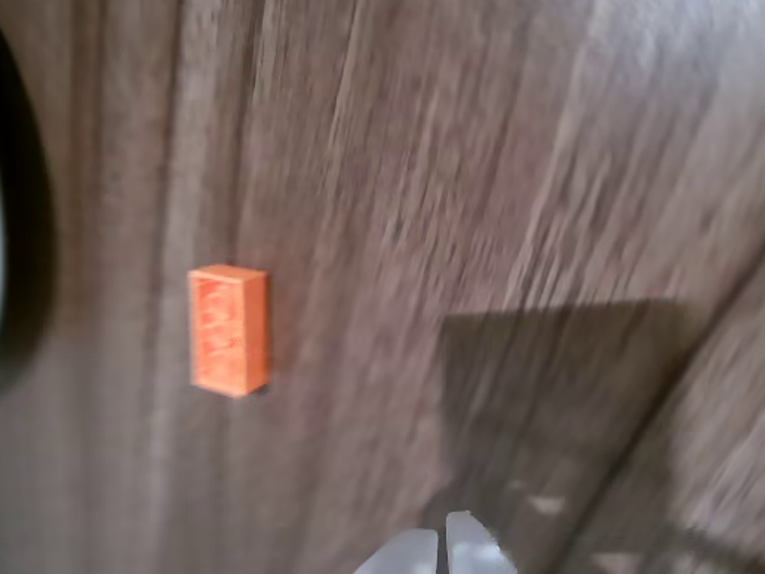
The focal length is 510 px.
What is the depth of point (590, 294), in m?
0.11
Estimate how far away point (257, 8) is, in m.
0.12
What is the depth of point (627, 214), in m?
0.10
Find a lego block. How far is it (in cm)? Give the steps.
Location: (227, 330)
Edge pixels: (189, 332), (268, 330)
Apparent size = √((268 − 189)² + (332 − 330)²) = 79 px
True size ≈ 2.1 cm
Distance = focal length × true size / apparent size = 510 × 2.1 / 79 = 13.6 cm
